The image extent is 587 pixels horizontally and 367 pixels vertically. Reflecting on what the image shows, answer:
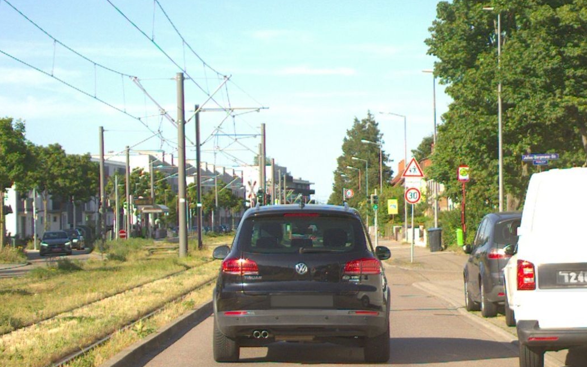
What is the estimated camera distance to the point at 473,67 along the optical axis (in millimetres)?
67850

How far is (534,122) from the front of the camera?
66553 mm

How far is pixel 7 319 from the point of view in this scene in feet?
92.0

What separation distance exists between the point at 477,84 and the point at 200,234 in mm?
12829

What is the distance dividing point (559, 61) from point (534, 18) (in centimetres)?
539

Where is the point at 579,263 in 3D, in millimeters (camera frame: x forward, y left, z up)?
(17536, -2606, -722)

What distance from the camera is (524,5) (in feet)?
204

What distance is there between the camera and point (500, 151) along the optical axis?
2710 inches

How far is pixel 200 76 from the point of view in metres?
74.1

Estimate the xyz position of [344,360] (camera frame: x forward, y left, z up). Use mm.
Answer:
(20314, -541, -1854)

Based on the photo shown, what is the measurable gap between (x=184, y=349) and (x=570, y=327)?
577 centimetres

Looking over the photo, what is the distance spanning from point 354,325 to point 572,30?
148ft

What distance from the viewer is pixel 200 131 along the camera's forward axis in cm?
7401

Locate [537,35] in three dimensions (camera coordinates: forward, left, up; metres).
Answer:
(63.39, -8.03, 4.83)

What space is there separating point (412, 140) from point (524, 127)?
4777mm

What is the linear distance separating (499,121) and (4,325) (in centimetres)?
4189

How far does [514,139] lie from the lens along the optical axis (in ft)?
226

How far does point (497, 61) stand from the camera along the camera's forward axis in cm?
6675
